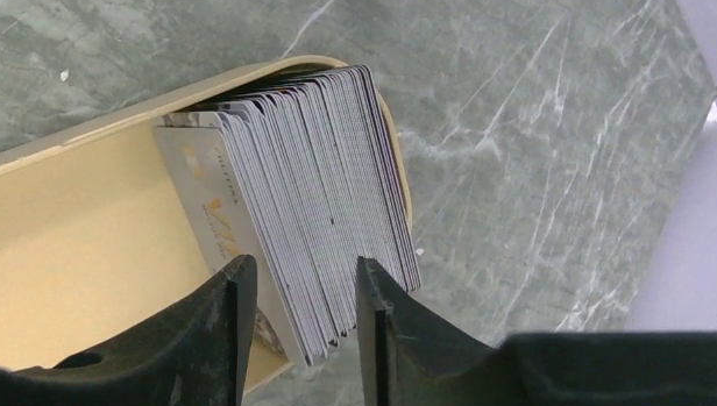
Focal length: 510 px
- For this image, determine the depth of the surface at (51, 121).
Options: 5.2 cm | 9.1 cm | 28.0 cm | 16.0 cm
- 16.0 cm
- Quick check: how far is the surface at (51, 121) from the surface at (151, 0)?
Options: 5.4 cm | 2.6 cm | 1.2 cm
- 5.4 cm
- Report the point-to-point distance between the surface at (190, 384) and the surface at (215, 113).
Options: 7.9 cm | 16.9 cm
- 7.9 cm
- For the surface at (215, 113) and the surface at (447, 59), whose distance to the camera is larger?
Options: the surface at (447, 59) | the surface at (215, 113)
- the surface at (447, 59)
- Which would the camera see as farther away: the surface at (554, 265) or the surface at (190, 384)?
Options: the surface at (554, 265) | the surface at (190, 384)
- the surface at (554, 265)
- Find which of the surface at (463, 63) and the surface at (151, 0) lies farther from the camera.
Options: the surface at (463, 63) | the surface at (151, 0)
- the surface at (463, 63)
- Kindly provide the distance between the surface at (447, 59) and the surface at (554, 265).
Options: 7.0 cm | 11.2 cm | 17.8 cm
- 17.8 cm
